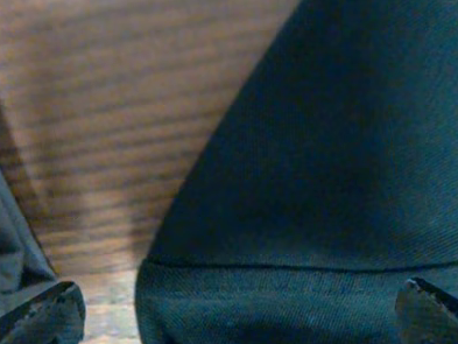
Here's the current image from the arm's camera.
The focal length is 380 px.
For a student exercise: find the displacement, in the gripper frame, from the fingertips to the black cloth @ column 390, row 166. Roughly is fine. 5 centimeters to the right, 2 centimeters up and 3 centimeters forward.
